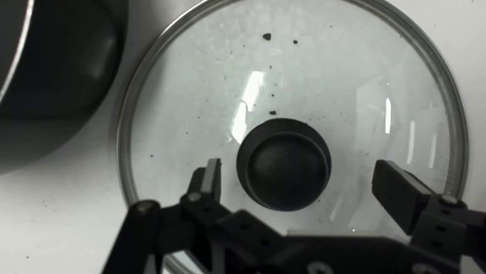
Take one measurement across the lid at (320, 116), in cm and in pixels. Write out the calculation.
Physical size ≈ 25.2 cm
Edge pixels: (123, 106), (465, 124)
Size in the image = sqrt((465 - 123)^2 + (124 - 106)^2) = 342 px
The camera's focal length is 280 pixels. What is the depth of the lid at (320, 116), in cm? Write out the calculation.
Depth = focal length * physical size / size in the image = 280 * 25.2 / 342 = 20.6 cm
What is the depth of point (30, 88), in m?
0.126
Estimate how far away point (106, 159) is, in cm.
22.9
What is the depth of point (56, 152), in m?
0.231
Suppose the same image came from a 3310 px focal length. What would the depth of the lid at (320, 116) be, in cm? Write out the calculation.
Depth = focal length * physical size / size in the image = 3310 * 25.2 / 342 = 243.9 cm
